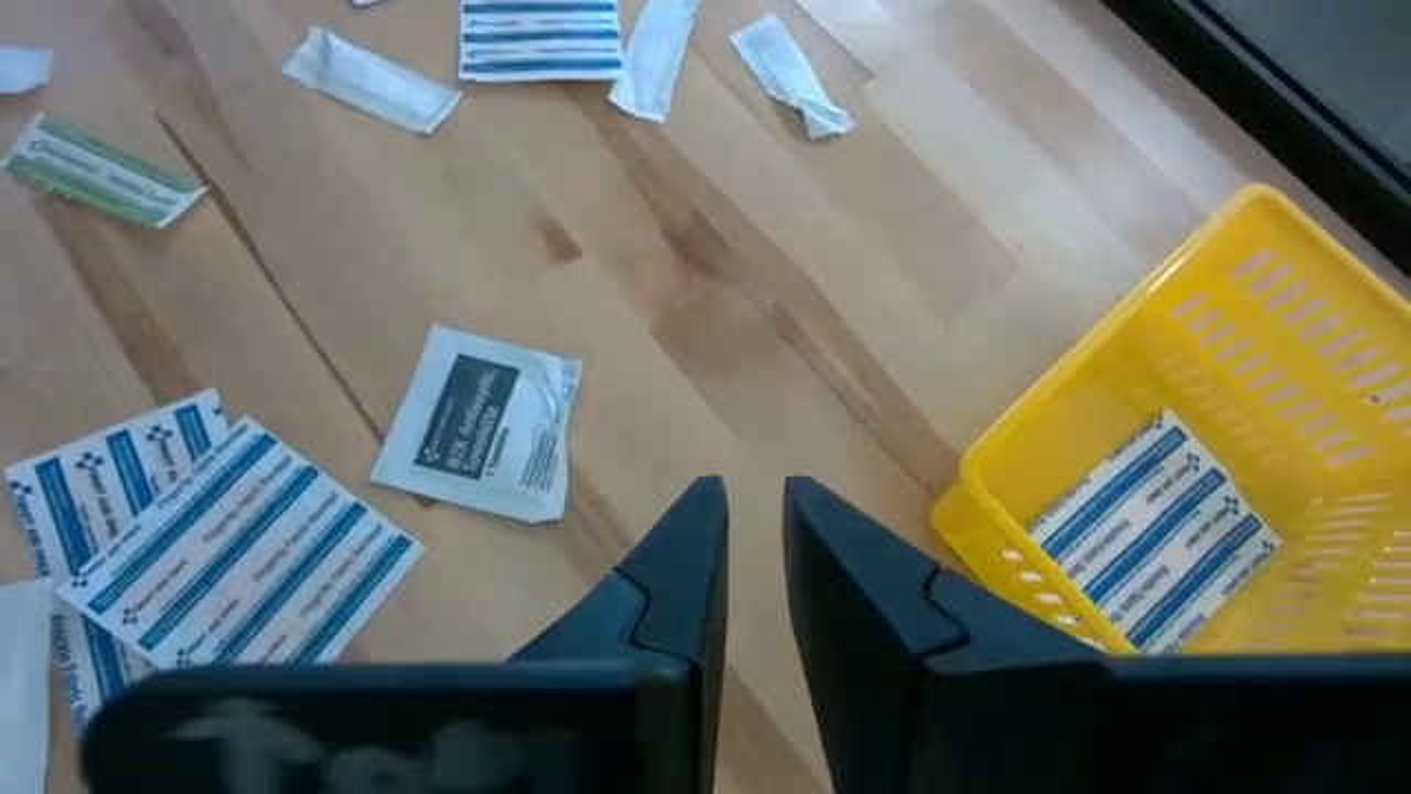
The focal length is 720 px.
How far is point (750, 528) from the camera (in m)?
0.216
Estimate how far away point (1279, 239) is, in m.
0.221
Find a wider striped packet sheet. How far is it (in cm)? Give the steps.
Location: (252, 570)
Edge pixels: (153, 507), (343, 647)
Apparent size = sqrt((343 - 153)^2 + (647 - 507)^2) = 236 px
Actual size: about 6.6 cm
Depth = focal length * actual size / apparent size = 720 * 6.6 / 236 = 20.1 cm
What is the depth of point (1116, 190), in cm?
28.6
